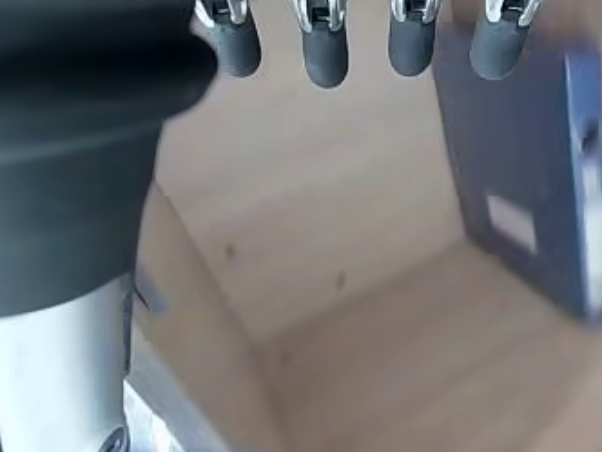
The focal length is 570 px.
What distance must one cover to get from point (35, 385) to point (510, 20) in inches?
6.21

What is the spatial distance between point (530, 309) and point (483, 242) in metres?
0.13

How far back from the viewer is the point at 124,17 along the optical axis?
2.10 inches

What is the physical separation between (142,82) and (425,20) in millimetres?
150

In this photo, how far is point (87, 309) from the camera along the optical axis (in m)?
0.07

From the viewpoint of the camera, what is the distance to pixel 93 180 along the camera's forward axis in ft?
0.20

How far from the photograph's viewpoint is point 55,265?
0.209 ft

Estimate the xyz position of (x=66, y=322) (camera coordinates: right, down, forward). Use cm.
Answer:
(-2.8, 1.2, 7.0)

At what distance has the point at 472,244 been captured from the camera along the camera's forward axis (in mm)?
739

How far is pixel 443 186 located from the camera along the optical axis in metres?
0.75

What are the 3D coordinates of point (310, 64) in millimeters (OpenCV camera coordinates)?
(4, -57, 196)

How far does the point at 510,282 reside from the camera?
66.9 centimetres

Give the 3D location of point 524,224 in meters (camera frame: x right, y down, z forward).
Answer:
(0.246, -0.003, 0.627)

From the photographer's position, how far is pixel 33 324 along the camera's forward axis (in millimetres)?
67

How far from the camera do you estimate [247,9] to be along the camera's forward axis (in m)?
0.16
